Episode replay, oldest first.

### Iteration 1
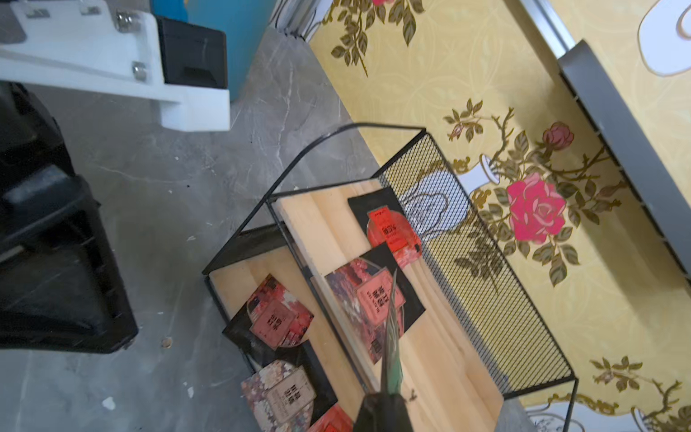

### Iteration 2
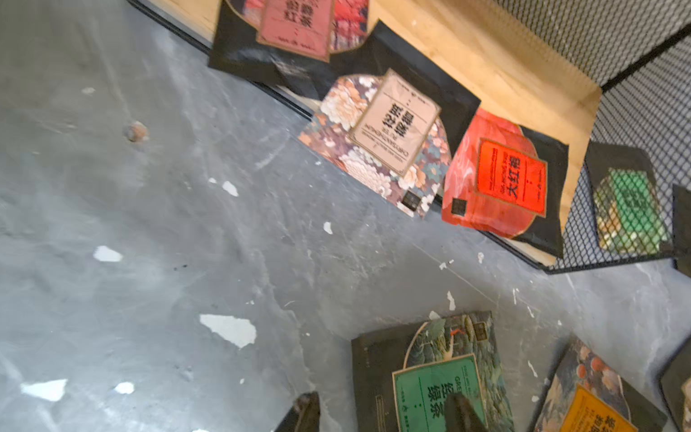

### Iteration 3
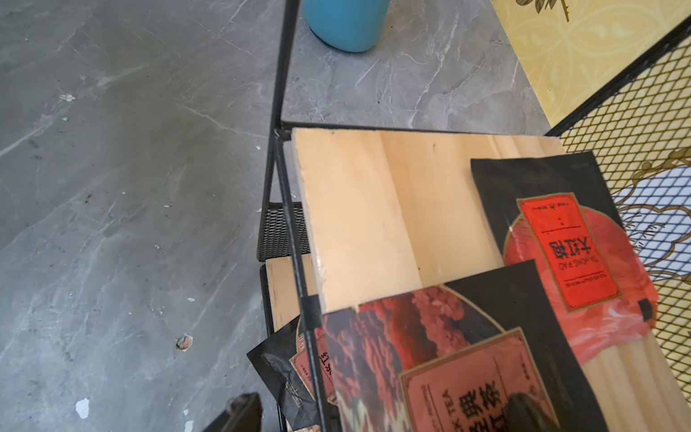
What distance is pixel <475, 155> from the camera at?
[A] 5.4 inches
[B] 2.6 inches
A
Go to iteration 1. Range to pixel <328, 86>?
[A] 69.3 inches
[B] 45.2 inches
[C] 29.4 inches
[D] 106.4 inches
C
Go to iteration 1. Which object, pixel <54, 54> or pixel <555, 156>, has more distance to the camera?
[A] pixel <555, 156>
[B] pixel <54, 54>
A
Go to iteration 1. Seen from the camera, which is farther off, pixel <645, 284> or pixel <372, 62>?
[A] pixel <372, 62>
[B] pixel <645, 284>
A
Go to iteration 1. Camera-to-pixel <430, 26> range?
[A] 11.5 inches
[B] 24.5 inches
B
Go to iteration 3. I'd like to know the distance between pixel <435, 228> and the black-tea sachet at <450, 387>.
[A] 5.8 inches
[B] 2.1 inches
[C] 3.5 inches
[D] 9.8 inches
B
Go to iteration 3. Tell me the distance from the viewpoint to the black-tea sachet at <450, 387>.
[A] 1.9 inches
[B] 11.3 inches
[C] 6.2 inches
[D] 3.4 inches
D
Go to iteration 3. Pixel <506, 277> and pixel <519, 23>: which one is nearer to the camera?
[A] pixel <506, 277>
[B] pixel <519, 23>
A
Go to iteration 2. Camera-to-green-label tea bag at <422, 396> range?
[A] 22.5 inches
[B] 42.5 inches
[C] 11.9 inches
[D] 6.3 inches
D
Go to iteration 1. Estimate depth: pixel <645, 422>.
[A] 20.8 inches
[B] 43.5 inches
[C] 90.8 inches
A
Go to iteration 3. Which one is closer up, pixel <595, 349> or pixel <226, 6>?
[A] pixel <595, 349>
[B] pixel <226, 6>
A
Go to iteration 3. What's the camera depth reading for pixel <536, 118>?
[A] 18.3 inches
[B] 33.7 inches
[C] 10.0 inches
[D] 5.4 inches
A
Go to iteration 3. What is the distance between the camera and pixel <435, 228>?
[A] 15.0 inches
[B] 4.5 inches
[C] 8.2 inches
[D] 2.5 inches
B
